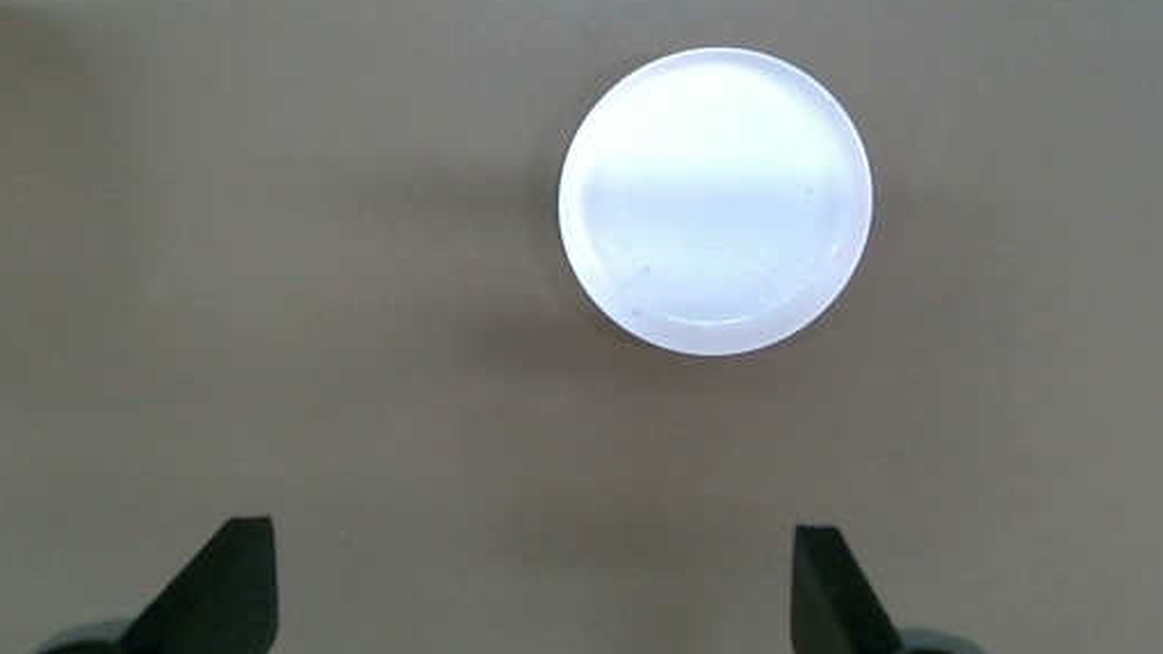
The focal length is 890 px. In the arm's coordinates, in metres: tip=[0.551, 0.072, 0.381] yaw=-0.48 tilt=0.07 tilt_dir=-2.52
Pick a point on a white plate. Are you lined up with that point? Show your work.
White plate: pixel (714, 181)
Where the gripper would land: (595, 213)
Error right in the image: about 0.072 m
Error up in the image: about 0.020 m
Image right, in the arm's axes = (cos(yaw), sin(yaw)) = (cos(-0.48), sin(-0.48)) = (0.887, -0.462)
Image up, in the arm's axes = (-sin(yaw), cos(yaw)) = (0.462, 0.887)
Move = error right * image right + error up * image up = 0.072 * (0.887, -0.462) + 0.020 * (0.462, 0.887) = (0.073, -0.016) m
Target = tip + move = (0.551, 0.072) + (0.073, -0.016) = (0.624, 0.056) m
Length of the move = sqrt(0.073^2 + (-0.016)^2) = 0.075 m
Lined up (within 0.02 m)? 0.075 >= 0.02, so no
